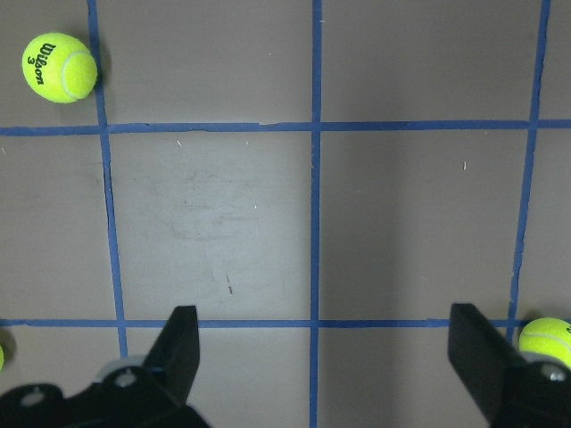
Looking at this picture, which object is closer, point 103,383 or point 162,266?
point 103,383

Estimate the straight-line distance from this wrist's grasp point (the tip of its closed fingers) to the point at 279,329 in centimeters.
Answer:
37.0

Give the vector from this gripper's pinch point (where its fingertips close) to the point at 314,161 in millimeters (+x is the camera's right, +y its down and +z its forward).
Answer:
(13, -96, 312)

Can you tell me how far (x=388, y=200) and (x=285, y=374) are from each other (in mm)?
253

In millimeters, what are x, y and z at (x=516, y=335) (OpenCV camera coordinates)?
(273, 151, 510)

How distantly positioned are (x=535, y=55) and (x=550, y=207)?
17.0 cm

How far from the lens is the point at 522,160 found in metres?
0.47

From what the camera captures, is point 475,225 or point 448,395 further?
point 448,395

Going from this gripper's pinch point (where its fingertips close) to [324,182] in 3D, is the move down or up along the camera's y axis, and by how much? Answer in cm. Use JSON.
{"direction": "up", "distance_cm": 7.3}

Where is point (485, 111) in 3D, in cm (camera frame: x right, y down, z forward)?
(21.2, -11.2, 45.8)

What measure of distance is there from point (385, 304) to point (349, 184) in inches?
6.07

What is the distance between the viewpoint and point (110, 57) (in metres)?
0.45

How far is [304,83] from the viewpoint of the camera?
45.4 cm

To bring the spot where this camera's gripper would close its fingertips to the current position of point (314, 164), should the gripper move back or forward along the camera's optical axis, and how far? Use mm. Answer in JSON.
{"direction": "forward", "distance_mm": 313}

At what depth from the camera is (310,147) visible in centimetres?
46.8

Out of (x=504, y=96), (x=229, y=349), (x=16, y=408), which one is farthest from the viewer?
(x=229, y=349)

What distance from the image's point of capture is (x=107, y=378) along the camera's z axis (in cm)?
9.7

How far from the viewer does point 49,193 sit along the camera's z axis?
48.3cm

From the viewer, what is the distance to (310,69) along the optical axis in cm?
45.1

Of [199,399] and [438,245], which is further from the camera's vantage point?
[199,399]

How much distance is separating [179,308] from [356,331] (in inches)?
16.01

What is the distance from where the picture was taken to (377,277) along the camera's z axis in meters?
0.50

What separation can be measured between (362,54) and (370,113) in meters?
0.06

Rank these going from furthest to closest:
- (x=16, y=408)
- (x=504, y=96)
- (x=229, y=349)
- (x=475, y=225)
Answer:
(x=229, y=349) > (x=475, y=225) > (x=504, y=96) > (x=16, y=408)

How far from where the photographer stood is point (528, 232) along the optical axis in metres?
0.48

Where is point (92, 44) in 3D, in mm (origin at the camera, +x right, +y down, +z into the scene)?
(-217, -182, 449)

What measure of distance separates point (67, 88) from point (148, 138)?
0.305 ft
